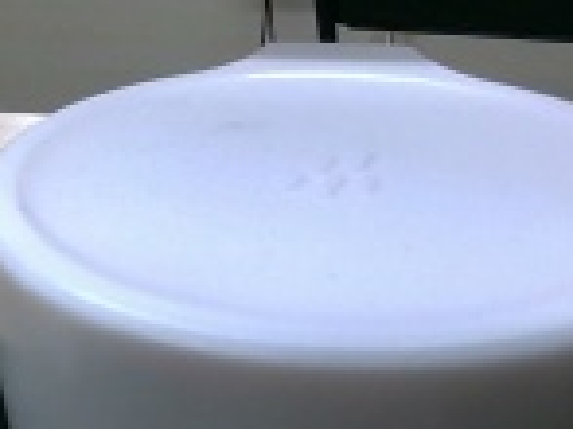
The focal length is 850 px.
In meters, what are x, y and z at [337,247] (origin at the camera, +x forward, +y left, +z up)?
(0.063, -0.004, -0.003)

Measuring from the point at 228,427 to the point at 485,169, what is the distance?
0.034 m

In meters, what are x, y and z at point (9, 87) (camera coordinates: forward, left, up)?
(1.617, 0.530, 0.241)

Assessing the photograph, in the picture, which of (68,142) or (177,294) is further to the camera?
(68,142)

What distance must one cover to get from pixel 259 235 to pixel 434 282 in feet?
0.044

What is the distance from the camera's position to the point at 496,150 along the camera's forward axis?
7.8cm

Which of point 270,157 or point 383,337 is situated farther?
point 270,157

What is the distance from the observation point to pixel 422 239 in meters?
0.064

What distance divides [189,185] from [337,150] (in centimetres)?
1.5

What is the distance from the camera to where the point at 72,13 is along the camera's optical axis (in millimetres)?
1545

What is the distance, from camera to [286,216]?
0.067m

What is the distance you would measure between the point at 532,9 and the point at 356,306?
0.836 meters

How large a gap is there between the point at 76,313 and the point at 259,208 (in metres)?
0.018

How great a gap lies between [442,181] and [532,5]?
2.664ft

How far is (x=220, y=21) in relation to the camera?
59.81 inches

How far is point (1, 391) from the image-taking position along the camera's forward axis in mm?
78

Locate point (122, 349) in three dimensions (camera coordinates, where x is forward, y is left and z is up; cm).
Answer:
(5.6, 1.1, -0.9)

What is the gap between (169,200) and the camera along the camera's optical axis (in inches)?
2.69

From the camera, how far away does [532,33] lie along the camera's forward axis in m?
0.856

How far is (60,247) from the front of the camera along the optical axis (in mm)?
61

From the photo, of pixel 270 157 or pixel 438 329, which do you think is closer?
pixel 438 329
